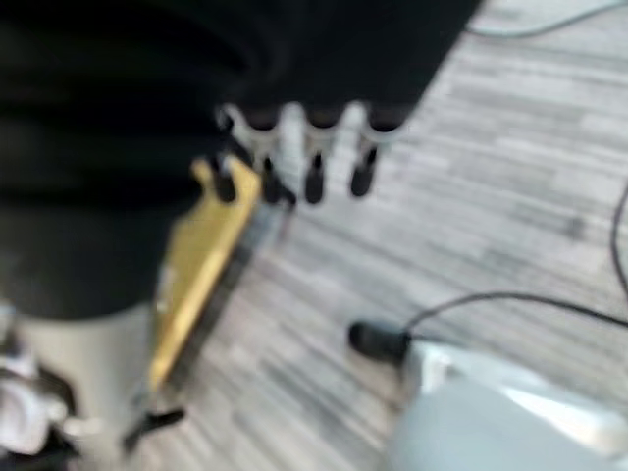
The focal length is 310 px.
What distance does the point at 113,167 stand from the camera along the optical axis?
6.7cm

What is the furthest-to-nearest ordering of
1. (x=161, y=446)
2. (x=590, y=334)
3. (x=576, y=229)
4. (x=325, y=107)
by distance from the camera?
(x=161, y=446) → (x=576, y=229) → (x=590, y=334) → (x=325, y=107)

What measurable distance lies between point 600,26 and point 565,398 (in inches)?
29.35

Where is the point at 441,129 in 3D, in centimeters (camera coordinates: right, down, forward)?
(29.4, -25.2, 64.7)

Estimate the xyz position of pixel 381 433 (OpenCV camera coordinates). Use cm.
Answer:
(14.6, 32.8, 55.6)

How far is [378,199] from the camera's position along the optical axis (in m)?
0.67

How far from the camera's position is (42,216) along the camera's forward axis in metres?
0.07

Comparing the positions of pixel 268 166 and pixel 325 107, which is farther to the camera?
pixel 268 166

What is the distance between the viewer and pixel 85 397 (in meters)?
0.12

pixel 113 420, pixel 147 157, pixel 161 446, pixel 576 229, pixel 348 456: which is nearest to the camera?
pixel 147 157

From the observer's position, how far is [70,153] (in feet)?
0.20

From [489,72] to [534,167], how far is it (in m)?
0.23

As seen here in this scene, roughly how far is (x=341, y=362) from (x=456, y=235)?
330mm

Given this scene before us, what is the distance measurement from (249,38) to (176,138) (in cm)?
2.6

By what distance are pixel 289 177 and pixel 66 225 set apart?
749 mm

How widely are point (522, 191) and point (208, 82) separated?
64.3cm

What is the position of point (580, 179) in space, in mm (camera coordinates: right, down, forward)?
(472, -119, 520)

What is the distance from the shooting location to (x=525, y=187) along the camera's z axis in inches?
21.74

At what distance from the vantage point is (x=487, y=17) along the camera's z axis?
0.67 metres

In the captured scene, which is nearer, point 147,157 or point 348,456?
point 147,157

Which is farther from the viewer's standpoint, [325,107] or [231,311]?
[231,311]

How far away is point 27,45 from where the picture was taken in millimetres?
50

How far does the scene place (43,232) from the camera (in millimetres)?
70
